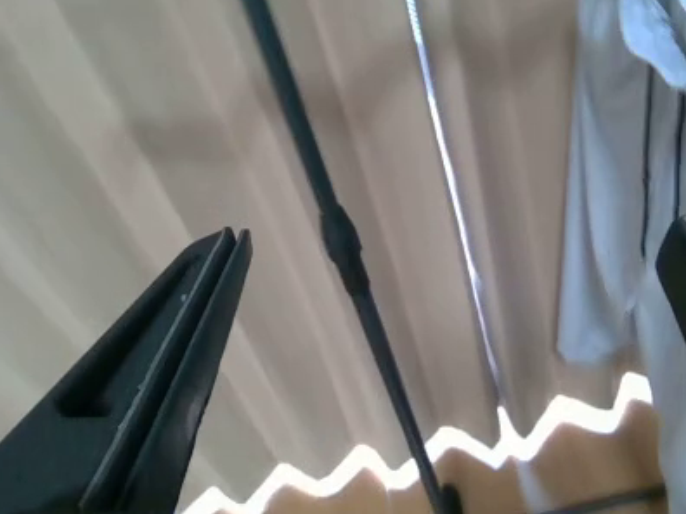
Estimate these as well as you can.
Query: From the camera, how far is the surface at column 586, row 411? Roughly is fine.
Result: 1178mm.
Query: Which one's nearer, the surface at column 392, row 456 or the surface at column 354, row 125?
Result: The surface at column 354, row 125.
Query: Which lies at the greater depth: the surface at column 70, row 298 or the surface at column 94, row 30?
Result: The surface at column 70, row 298.
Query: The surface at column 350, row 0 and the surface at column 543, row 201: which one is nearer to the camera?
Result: The surface at column 350, row 0.
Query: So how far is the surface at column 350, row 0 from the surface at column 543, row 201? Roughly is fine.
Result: 406mm.
